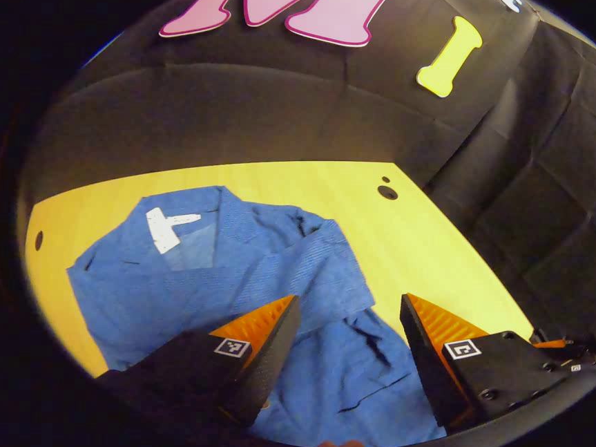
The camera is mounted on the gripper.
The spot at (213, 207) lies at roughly 13 inches from the camera.
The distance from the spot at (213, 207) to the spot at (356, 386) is 13 inches.
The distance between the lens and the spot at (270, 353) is 3 inches.
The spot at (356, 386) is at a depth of 7 inches.
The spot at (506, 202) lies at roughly 19 inches from the camera.
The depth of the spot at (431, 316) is 4 inches.
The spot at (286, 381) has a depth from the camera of 7 inches.
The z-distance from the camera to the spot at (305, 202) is 15 inches.
